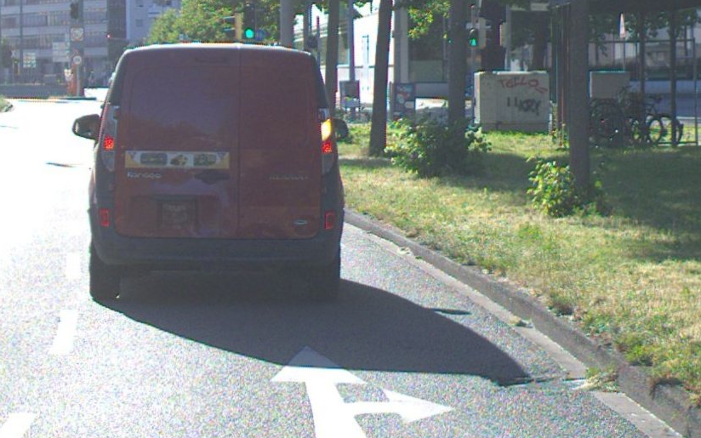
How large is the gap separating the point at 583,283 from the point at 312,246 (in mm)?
2174

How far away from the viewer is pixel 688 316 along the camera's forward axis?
17.6m

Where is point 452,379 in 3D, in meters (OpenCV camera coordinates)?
(0.56, 0.88, 16.14)

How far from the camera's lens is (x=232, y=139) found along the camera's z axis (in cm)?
1923

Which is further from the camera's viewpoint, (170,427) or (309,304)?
(309,304)

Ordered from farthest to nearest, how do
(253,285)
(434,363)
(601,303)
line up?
(253,285)
(601,303)
(434,363)

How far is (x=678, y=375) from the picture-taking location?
14824 millimetres

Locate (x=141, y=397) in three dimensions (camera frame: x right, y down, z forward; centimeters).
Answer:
(-106, 90, 1483)

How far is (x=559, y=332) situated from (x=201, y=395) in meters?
4.37

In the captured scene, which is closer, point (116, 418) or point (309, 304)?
point (116, 418)

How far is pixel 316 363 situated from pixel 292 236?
2.63 m

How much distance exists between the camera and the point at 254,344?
17.8m

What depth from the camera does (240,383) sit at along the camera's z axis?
15500 millimetres

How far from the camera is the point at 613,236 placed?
26.0 meters

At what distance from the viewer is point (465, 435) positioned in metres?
13.5

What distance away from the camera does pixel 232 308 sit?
2057cm

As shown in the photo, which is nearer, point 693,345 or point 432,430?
point 432,430

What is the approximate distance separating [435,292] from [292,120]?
3.70m

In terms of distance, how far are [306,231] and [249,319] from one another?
2.73 ft

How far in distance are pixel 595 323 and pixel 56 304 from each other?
4.33m

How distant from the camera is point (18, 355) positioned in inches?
663

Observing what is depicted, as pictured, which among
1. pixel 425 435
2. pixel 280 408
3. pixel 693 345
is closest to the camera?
pixel 425 435

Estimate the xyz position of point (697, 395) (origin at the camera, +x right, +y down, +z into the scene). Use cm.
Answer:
(165, 83, 1392)
